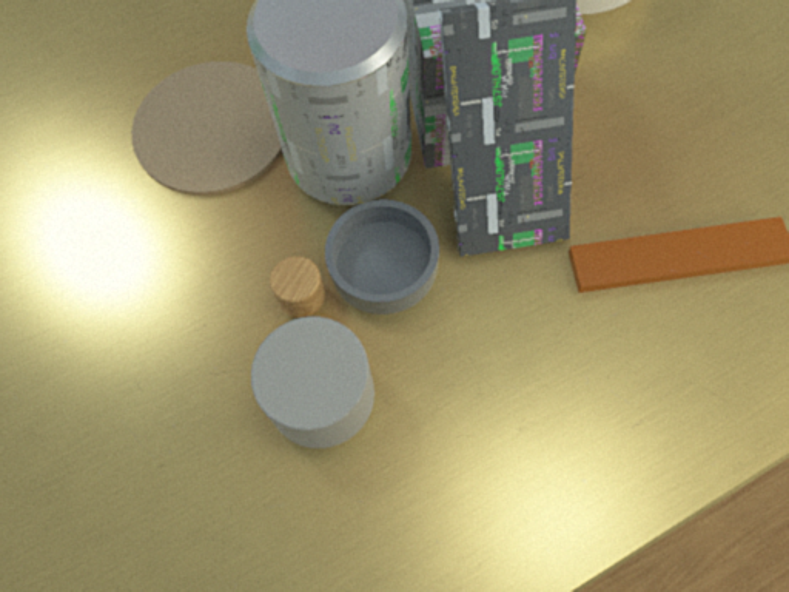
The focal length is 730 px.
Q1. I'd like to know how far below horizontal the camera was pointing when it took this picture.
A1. roughly 66°

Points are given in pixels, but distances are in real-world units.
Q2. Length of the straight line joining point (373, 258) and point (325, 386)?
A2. roughly 94 millimeters

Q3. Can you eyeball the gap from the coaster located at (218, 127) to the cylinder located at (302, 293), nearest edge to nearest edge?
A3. roughly 67 millimeters

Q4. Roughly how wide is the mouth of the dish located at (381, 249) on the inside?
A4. roughly 52 millimeters

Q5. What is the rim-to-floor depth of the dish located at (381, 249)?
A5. roughly 16 millimeters

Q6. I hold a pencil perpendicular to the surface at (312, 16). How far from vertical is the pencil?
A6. roughly 0°

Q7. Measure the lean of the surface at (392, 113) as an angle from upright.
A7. roughly 0°

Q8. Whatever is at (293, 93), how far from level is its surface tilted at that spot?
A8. roughly 90°

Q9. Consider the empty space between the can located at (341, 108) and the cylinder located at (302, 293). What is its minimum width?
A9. roughly 44 millimeters

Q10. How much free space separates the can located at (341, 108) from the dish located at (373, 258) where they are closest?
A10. roughly 9 millimeters

